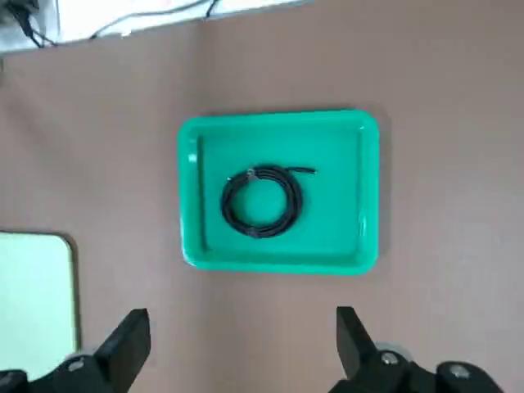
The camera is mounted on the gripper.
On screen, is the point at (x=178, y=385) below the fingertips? Yes.
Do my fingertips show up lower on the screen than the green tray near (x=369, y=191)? Yes.
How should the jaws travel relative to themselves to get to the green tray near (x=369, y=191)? 178 millimeters right; 23 millimeters up; 359 millimeters forward.
